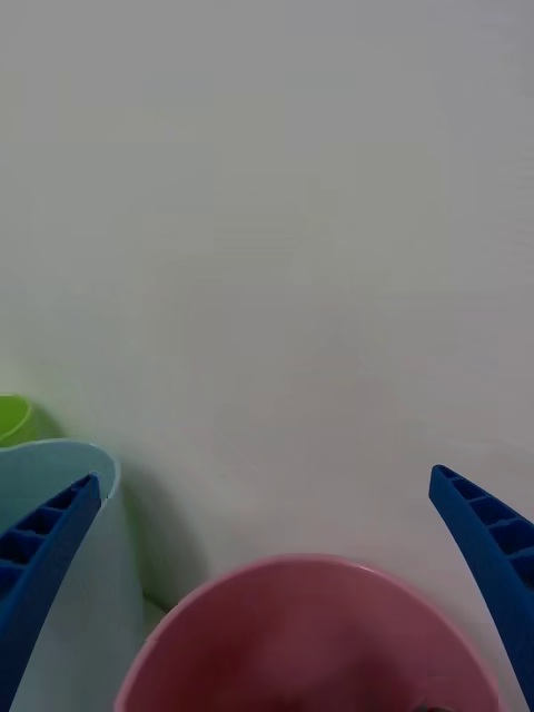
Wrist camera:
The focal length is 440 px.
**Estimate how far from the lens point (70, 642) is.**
304 millimetres

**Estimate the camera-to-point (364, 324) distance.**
228 millimetres

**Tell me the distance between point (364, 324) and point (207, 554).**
271 millimetres

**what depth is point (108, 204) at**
316 millimetres

